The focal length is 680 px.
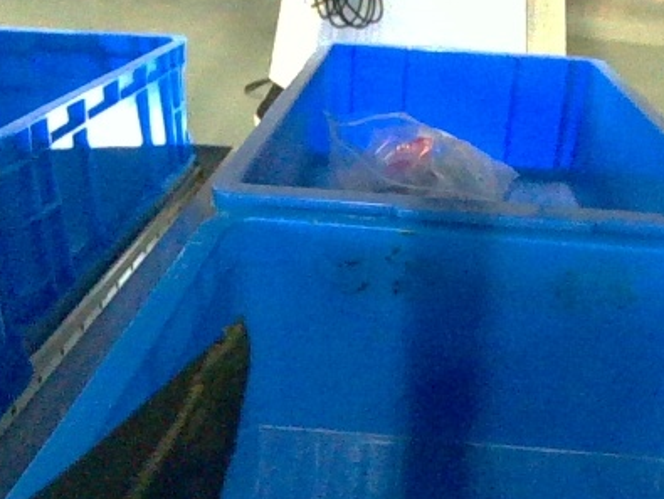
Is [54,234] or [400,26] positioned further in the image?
[400,26]

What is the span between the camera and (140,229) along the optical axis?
0.743 m

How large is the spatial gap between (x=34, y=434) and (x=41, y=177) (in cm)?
19.7

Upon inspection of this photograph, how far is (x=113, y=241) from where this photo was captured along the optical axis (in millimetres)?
676

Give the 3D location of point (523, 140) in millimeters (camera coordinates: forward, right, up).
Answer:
(837, 244, 139)

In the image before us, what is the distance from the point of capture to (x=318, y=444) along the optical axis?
0.448 metres

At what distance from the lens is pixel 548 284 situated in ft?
1.290

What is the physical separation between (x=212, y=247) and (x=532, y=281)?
0.184m

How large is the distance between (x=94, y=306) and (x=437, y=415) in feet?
1.089

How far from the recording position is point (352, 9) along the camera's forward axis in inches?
42.09

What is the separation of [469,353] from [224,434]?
0.345 m

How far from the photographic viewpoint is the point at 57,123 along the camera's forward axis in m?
0.565

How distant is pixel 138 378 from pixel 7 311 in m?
0.250

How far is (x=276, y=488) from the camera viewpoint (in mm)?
421

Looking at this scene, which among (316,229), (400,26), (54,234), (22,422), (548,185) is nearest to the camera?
(316,229)

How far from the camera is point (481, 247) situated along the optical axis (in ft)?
1.273

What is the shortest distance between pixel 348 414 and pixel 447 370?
0.073 meters

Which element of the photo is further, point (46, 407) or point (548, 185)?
point (548, 185)

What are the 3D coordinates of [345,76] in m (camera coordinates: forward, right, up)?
(0.813, 0.017, 0.211)

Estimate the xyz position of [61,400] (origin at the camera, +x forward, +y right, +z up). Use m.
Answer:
(0.473, -0.179, -0.100)

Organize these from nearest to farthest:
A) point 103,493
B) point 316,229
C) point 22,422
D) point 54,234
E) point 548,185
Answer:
point 103,493, point 316,229, point 22,422, point 54,234, point 548,185

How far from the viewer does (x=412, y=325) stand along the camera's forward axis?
41.6 cm

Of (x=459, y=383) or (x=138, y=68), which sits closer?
(x=459, y=383)
